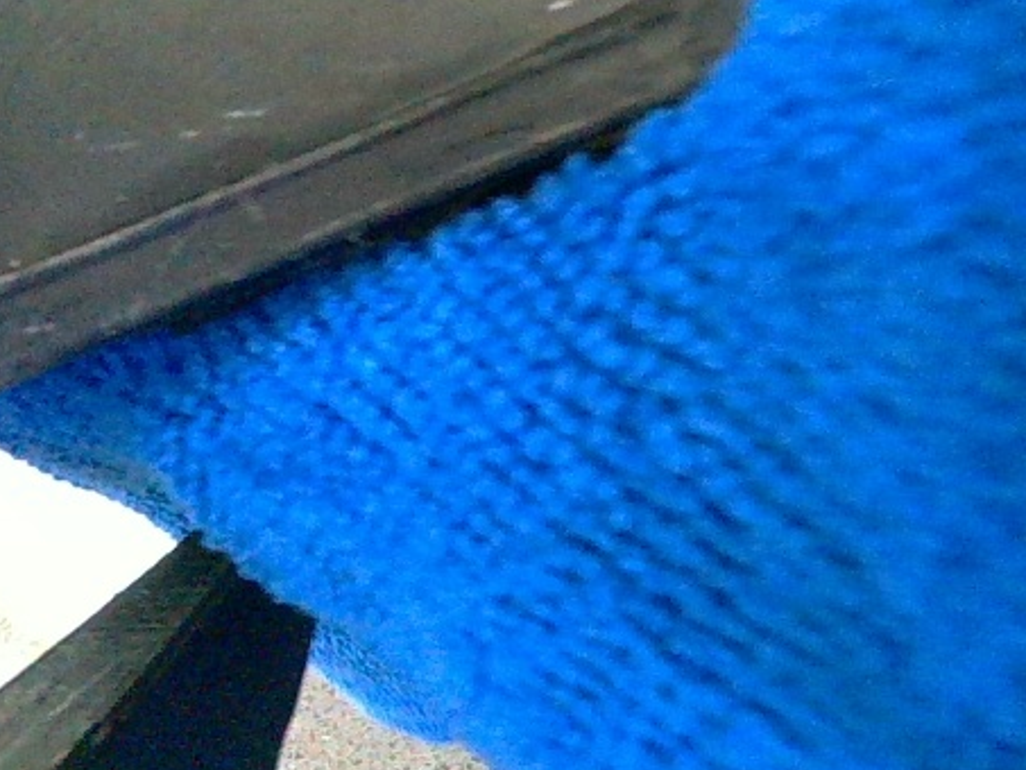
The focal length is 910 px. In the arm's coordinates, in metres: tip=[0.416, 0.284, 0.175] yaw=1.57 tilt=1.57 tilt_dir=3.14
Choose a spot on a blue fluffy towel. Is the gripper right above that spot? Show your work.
Blue fluffy towel: at (587, 567)
Where the gripper would land: (662, 464)
Offset right in the picture ~ 0.001 m
Offset up in the picture ~ -0.034 m
Picture right, in the arm's axes = (cos(yaw), sin(yaw)) = (cos(1.57), sin(1.57)) = (0.001, 1.000)
Picture up, in the arm's axes = (-sin(yaw), cos(yaw)) = (-1.000, 0.001)
Move = offset right * picture right + offset up * picture up = 0.001 * (0.001, 1.000) + (-0.034) * (-1.000, 0.001) = (0.034, 0.001) m
Goal = tip + move = (0.416, 0.284) + (0.034, 0.001) = (0.450, 0.285) m
Length of the move = sqrt(0.034**2 + 0.001**2) = 0.034 m
Lined up (within 0.02 m)? 0.034 >= 0.02, so no
